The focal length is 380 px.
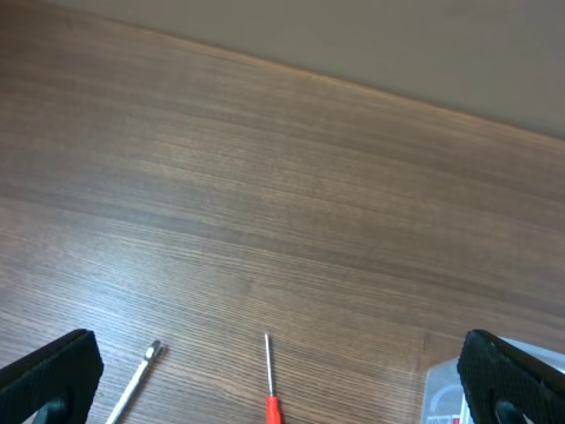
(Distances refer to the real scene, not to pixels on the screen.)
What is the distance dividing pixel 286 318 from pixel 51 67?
404mm

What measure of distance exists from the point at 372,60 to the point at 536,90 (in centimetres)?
18.8

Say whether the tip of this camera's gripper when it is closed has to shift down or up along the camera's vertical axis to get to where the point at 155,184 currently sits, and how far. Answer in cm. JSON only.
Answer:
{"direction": "up", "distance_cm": 6.3}

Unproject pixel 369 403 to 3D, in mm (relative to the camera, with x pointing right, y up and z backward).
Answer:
(72, -160, -317)

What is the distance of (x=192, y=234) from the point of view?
1.223 ft

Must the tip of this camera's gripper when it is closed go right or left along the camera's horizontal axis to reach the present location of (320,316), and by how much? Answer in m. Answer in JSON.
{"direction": "right", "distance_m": 0.035}

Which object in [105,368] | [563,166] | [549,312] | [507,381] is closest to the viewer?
[507,381]

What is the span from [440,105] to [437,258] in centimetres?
20.9

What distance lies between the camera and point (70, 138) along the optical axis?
0.41 m

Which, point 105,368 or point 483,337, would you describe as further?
point 105,368

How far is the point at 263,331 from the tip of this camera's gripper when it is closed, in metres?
0.25

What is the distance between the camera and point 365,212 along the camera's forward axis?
40.0 centimetres

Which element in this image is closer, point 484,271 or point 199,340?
point 199,340

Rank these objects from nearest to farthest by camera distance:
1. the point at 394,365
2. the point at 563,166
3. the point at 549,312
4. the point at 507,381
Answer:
the point at 507,381 < the point at 394,365 < the point at 549,312 < the point at 563,166

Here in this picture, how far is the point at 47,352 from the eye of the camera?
7.7cm

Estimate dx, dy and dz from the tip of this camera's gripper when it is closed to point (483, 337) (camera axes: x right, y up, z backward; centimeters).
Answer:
(4.6, 0.5, 0.9)

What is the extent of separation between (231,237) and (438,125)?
287 mm

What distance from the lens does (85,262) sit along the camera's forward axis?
0.35 meters

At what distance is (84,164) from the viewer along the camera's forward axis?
0.40 m

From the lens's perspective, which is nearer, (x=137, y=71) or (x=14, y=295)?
(x=14, y=295)

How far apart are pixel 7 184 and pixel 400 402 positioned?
0.42 metres

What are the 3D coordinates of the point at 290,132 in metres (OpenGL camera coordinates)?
(0.009, 0.091, -0.440)

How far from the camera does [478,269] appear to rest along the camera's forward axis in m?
0.38

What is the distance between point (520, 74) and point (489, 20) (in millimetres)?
79

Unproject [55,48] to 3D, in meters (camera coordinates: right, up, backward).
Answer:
(-0.280, 0.202, -0.470)

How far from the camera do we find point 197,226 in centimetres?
37.7

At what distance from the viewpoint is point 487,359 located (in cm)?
8.4
